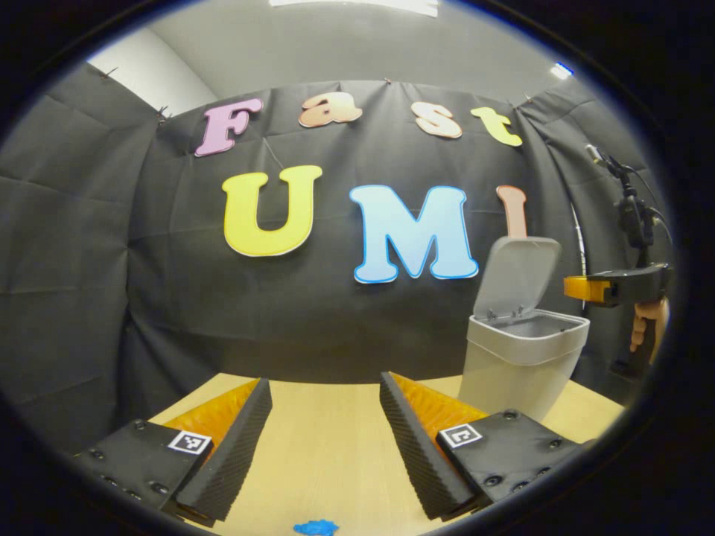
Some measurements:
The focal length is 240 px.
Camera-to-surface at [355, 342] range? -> 69 centimeters
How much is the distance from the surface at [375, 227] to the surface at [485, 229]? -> 40 centimeters
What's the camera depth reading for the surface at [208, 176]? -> 69 centimeters
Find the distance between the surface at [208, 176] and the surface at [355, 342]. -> 84 centimeters
